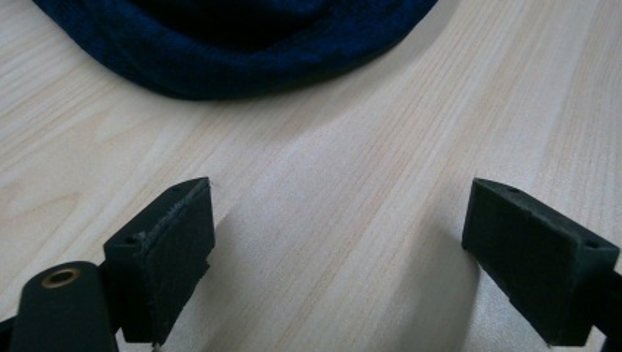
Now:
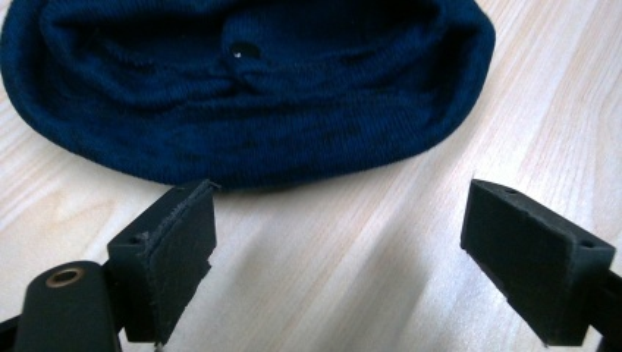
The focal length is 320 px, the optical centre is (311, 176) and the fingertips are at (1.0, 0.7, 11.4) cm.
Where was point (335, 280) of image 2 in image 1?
[341, 281]
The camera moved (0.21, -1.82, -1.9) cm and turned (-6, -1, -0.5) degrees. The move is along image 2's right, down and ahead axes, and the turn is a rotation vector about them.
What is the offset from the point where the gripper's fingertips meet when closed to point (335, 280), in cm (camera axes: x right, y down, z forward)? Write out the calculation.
Match in image 1: (341, 281)
Lens distortion: small
Corrected for the turn = (341, 281) rotated by (6, 1, 0.5) degrees = (345, 245)
Parallax in y = 245 - 280 = -35 px
Pixels from centre = 245 - 176 = 69 px
Depth = (focal length * move down - pixels from centre * move ahead) / parallax = (320 * (-1.82) - 69 * (-1.9)) / (-35) = (-582.4 - (-131.1)) / (-35) = -451.3 / (-35) = 12.9 cm
Right of the camera = (x - centre x) * depth / focal length = (335 - 311) * 12.9 / 320 = 1.0 cm
Down from the camera = (y - centre y) * depth / focal length = (280 - 176) * 12.9 / 320 = 4.2 cm
Offset = (right, down, depth) - fingertips = (1.0, 4.2, 12.9) - (1.0, 0.7, 11.4) = (0.0, 3.5, 1.5) cm
Between the fingers? no
